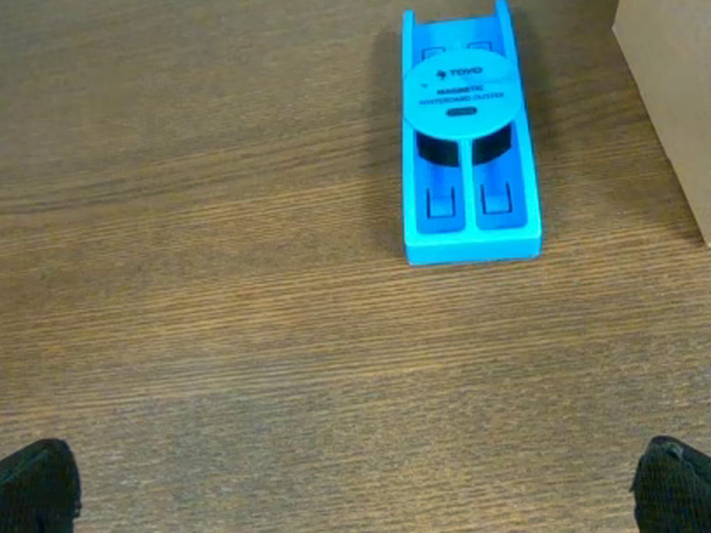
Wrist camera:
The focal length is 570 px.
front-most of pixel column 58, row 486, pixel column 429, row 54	Pixel column 58, row 486
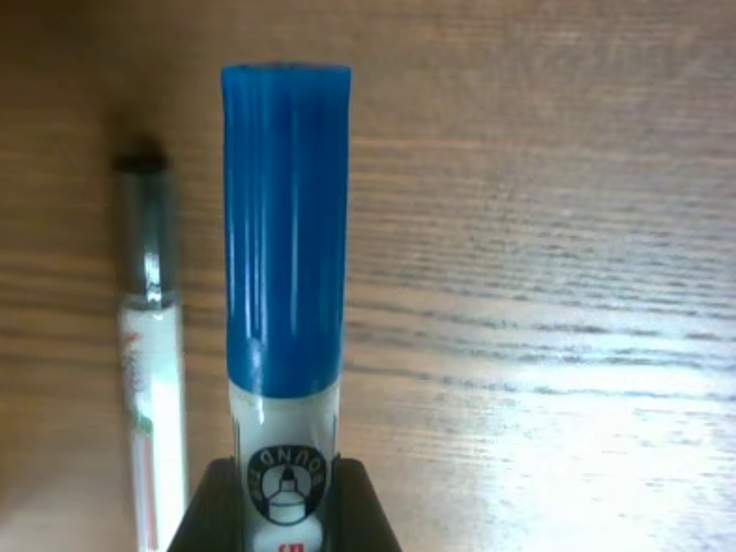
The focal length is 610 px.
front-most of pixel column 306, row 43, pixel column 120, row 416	Pixel column 306, row 43
